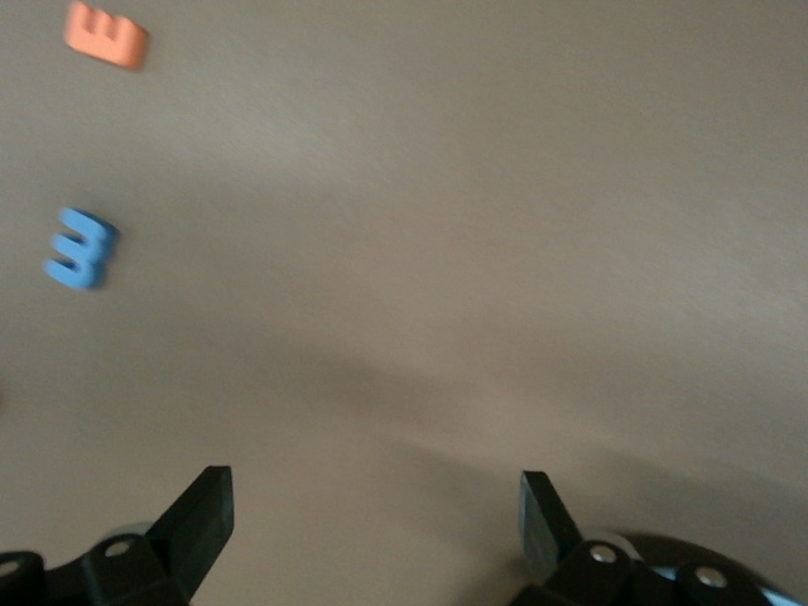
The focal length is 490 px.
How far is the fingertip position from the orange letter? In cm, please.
~23.0 cm
